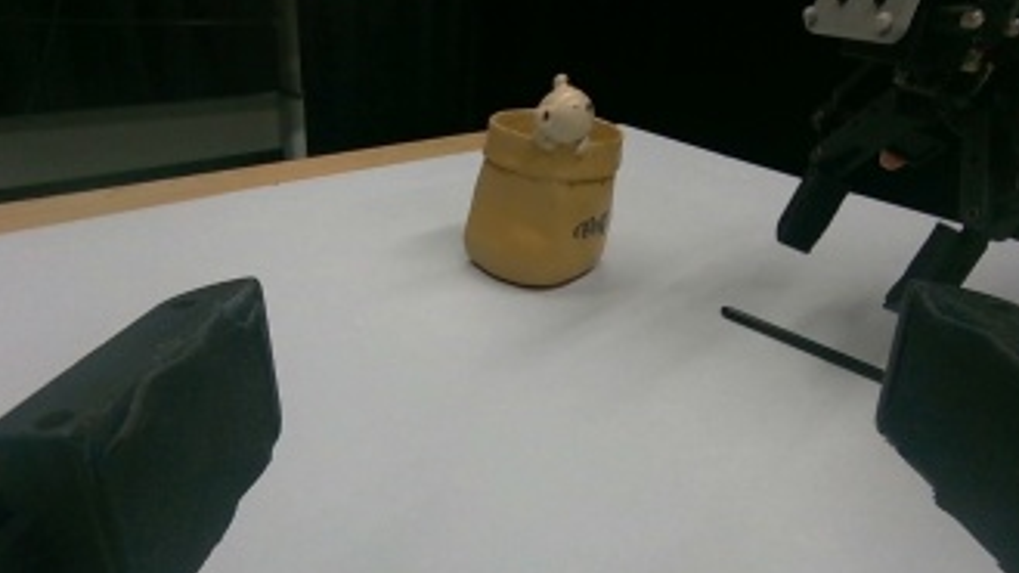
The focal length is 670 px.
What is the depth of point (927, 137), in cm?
30.0
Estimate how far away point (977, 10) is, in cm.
23.6
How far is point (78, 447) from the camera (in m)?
0.058
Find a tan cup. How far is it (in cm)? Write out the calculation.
Location: (543, 190)
Endpoints: (476, 187), (607, 210)
Span in pixels = sqrt((607 - 476)^2 + (210 - 187)^2) = 133 px
True span ≈ 7.1 cm
Distance from the camera = focal length * true span / span in pixels = 670 * 7.1 / 133 = 35.8 cm
